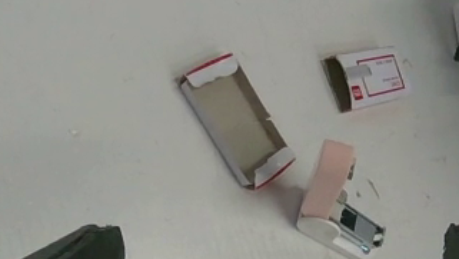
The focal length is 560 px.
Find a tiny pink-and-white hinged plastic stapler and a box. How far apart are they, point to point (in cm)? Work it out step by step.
Tiny pink-and-white hinged plastic stapler: at (329, 221), depth ≈ 31.9 cm
Box: at (230, 112), depth ≈ 32.5 cm
Difference across the image ≈ 8.4 cm
Depth difference = 32.5 - 31.9 = 0.6 cm
Distance = √(difference across the image² + depth difference²) = √(8.4² + 0.6²) = 8.4 cm
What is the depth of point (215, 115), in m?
0.32
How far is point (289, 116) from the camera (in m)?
0.35
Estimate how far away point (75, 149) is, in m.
0.26
